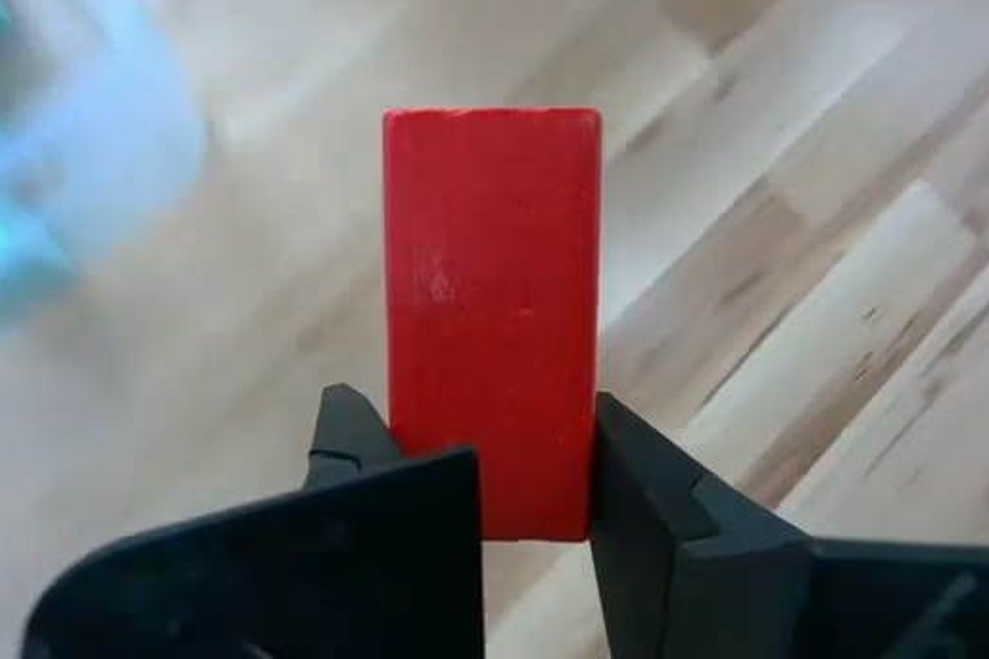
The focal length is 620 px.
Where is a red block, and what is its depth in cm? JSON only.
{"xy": [492, 170], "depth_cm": 7.9}
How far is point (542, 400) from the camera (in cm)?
8.3
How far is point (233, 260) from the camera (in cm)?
20.9
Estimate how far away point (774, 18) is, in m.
0.243
